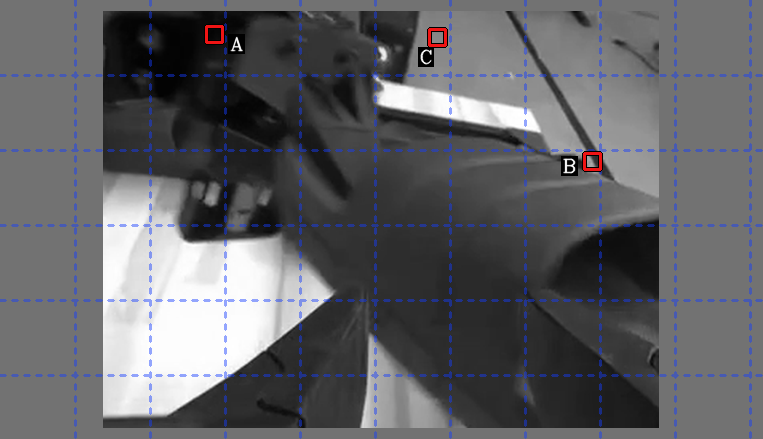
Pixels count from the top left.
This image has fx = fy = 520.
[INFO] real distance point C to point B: 136 centimeters
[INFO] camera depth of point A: 22 centimeters
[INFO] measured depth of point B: 258 centimeters
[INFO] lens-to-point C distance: 333 centimeters
